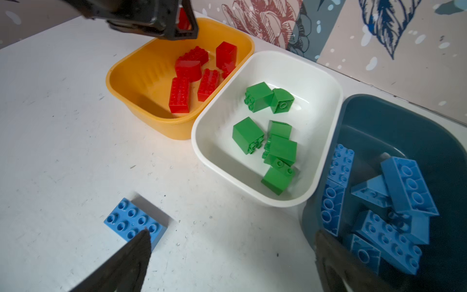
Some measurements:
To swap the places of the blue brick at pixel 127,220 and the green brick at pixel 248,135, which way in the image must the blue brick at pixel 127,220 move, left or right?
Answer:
right
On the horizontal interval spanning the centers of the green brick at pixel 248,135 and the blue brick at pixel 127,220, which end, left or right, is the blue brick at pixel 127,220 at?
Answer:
left
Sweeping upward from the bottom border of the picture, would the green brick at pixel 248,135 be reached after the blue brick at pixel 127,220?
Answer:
yes
